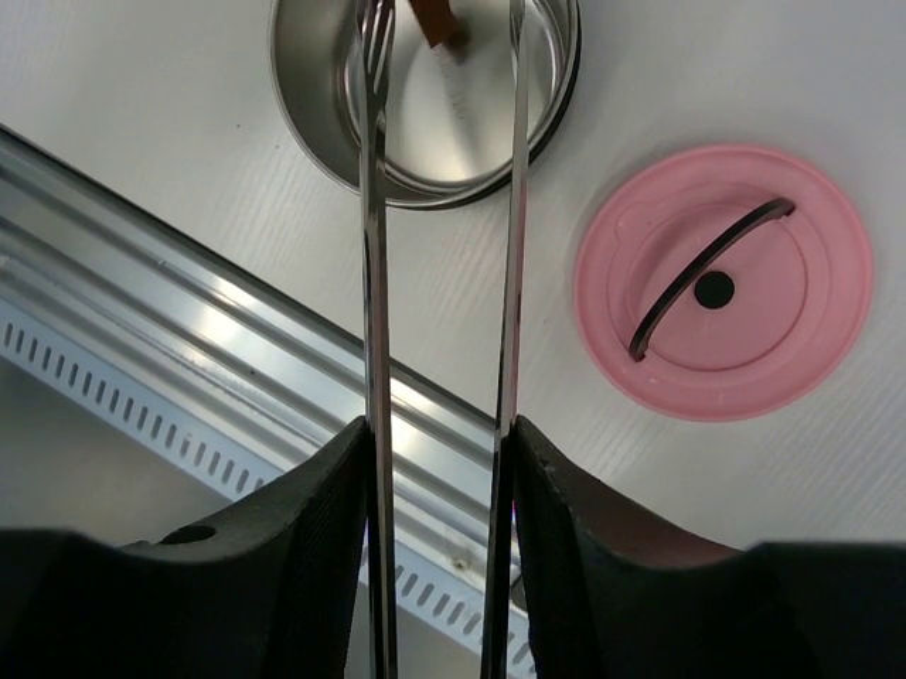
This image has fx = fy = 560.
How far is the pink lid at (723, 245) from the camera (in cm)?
24.8
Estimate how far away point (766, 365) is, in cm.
24.6
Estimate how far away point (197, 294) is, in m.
0.32
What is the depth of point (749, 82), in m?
0.23
